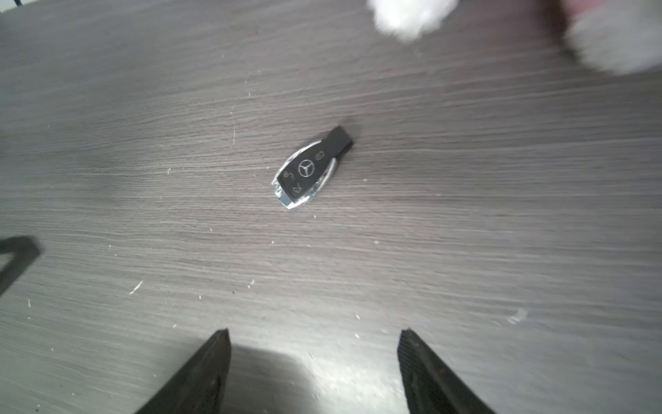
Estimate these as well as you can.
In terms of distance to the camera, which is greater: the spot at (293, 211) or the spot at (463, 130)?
The spot at (293, 211)
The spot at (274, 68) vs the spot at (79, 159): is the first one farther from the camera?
No
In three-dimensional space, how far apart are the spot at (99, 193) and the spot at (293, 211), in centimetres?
25.3 centimeters
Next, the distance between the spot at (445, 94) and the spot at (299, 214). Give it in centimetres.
14.3 centimeters
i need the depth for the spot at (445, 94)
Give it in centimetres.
17.2 centimeters
